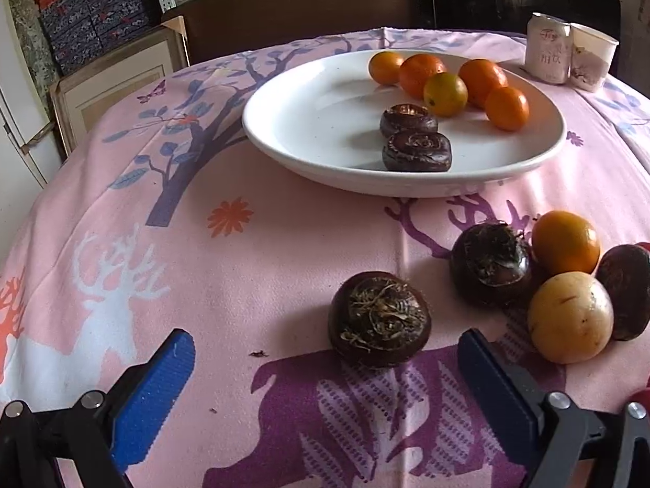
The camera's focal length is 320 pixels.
Which image direction, left or right, takes a centred tool away from the yellow fruit seen at (568, 317)? left
If the camera were pointing due north, would the loose dark chestnut seen at (378, 320) be east or west of the yellow fruit seen at (568, 317)? west
